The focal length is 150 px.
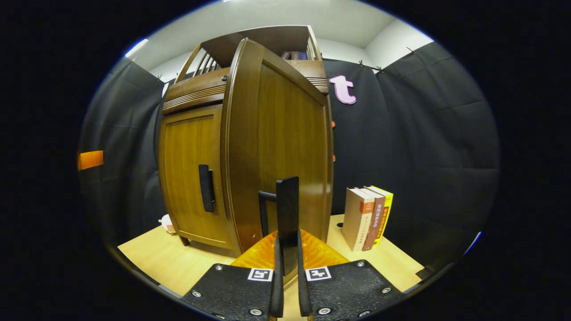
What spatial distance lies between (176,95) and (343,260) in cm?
63.2

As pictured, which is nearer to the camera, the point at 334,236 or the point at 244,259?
the point at 244,259

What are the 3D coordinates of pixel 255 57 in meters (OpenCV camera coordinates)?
(-0.044, -0.170, 0.145)

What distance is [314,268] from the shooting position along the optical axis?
0.07 meters

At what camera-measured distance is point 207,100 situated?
1.115 ft

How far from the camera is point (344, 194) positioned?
93.1cm

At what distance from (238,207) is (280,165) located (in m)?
0.09

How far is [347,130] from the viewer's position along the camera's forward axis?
0.91 meters

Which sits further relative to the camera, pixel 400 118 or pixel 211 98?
pixel 400 118

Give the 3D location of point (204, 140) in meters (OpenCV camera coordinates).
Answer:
(-0.239, -0.077, 0.359)

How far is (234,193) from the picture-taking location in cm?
14.1

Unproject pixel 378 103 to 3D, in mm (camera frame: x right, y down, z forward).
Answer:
(743, -552, 886)

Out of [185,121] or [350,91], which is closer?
[185,121]

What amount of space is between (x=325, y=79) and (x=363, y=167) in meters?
0.79

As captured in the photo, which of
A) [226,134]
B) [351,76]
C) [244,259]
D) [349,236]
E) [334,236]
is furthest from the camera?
[351,76]

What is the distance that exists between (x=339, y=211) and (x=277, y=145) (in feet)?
3.08

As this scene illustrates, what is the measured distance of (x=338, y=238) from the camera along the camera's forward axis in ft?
1.95

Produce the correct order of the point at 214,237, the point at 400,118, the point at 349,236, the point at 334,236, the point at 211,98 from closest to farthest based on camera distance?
the point at 211,98 < the point at 214,237 < the point at 349,236 < the point at 334,236 < the point at 400,118

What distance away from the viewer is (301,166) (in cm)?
26.0

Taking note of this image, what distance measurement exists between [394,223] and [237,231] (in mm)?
1211

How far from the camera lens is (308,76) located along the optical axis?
33.4cm

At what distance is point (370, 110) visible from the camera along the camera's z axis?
894 mm

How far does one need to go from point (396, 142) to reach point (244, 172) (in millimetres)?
1158
